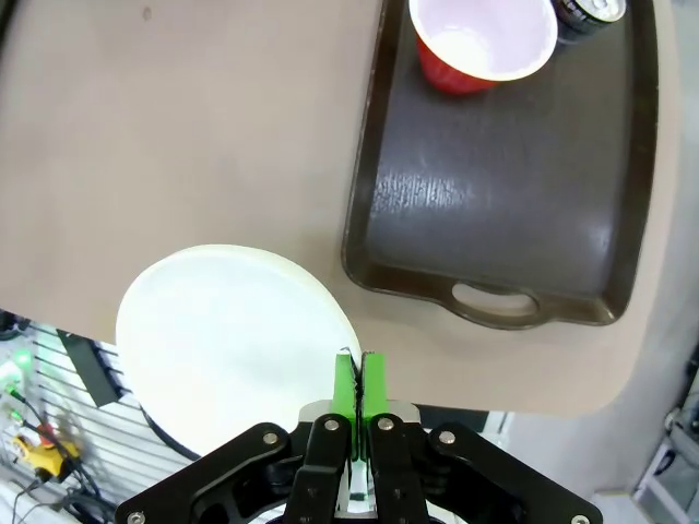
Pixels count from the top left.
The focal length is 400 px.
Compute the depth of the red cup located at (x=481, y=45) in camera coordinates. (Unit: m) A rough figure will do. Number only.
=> 0.22
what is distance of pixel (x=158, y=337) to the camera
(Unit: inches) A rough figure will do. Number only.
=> 6
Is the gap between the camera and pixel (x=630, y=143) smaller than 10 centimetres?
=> no
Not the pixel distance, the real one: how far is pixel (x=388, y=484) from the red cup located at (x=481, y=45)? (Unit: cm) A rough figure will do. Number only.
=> 25
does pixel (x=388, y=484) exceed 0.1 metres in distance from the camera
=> no
